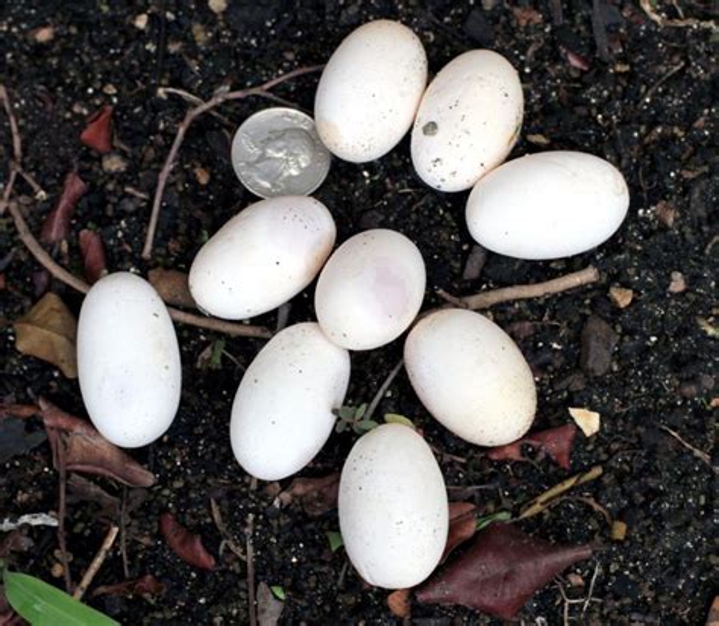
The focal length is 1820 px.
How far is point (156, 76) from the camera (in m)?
0.460
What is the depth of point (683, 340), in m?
0.456
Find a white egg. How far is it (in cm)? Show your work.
Pixel: (128, 359)
Edges: (119, 272), (137, 446)
Apparent size = √((137 − 119)² + (446 − 272)²) = 175 px
Actual size ≈ 4.2 cm
Distance = focal length × actual size ÷ apparent size = 1820 × 4.2 ÷ 175 = 43.7 cm
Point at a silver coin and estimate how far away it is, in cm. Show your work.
Pixel: (279, 153)
Edges: (235, 137), (326, 172)
Apparent size = √((326 − 235)² + (172 − 137)²) = 97 px
Actual size ≈ 2.4 cm
Distance = focal length × actual size ÷ apparent size = 1820 × 2.4 ÷ 97 = 45.0 cm
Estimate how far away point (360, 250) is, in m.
0.431
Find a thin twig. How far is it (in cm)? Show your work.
Pixel: (84, 287)
Edges: (8, 208), (266, 338)
Apparent size = √((266 − 8)² + (338 − 208)²) = 289 px
Actual size ≈ 7.2 cm
Distance = focal length × actual size ÷ apparent size = 1820 × 7.2 ÷ 289 = 45.3 cm
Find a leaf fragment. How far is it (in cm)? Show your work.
Pixel: (499, 572)
Edges: (417, 596), (589, 546)
Apparent size = √((589 − 417)² + (596 − 546)²) = 179 px
Actual size ≈ 4.3 cm
Distance = focal length × actual size ÷ apparent size = 1820 × 4.3 ÷ 179 = 43.7 cm
